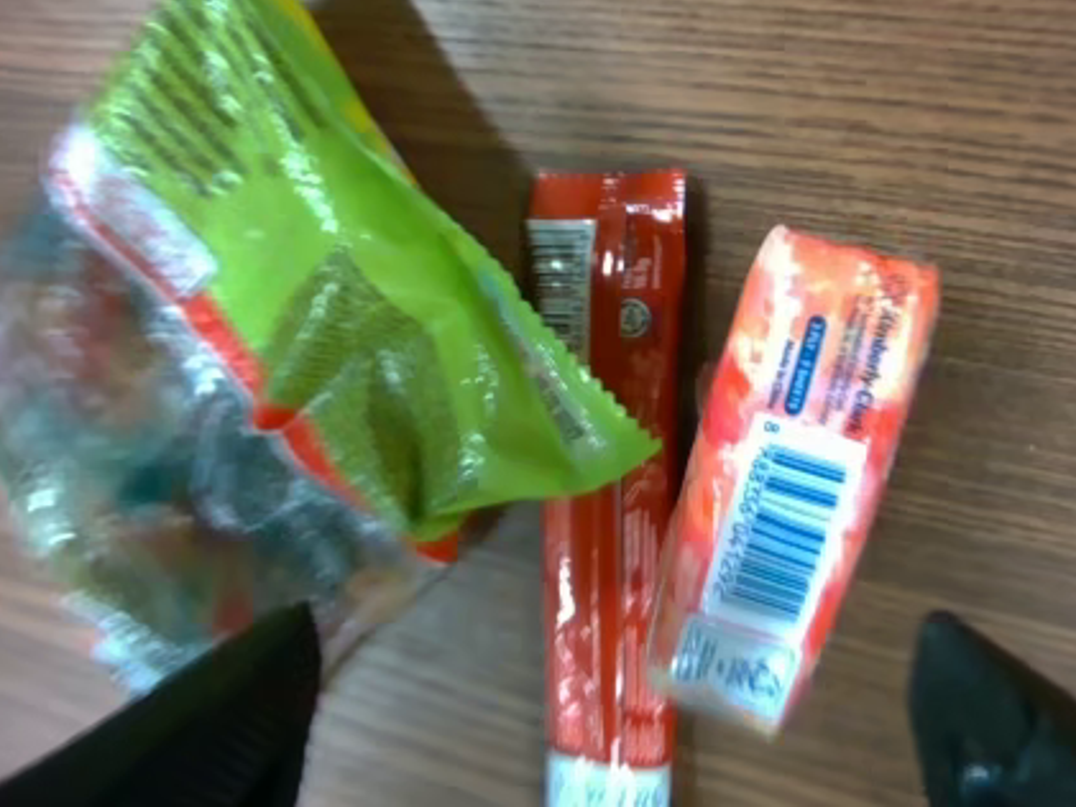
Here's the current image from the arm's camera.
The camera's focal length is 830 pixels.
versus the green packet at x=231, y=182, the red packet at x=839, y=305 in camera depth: closer
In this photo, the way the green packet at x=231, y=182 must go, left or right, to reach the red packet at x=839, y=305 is right.
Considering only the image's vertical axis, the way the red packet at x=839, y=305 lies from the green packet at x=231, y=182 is down.
